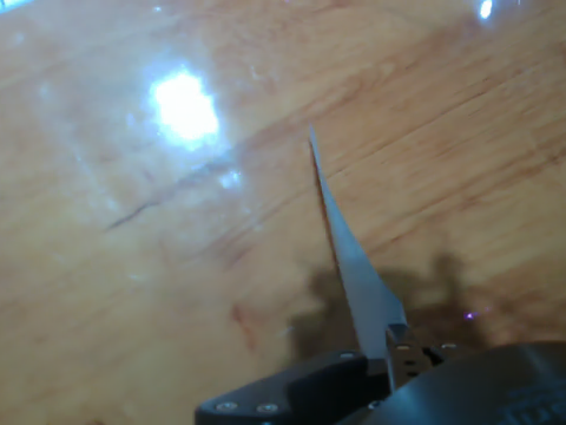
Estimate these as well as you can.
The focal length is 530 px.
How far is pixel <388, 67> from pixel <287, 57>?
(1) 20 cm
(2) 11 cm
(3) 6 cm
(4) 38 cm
2
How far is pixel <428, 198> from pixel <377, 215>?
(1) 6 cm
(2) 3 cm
1
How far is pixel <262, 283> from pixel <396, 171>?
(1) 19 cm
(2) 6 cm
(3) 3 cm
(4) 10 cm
1
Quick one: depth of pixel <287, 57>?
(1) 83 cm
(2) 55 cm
2
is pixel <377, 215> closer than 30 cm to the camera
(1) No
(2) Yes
1
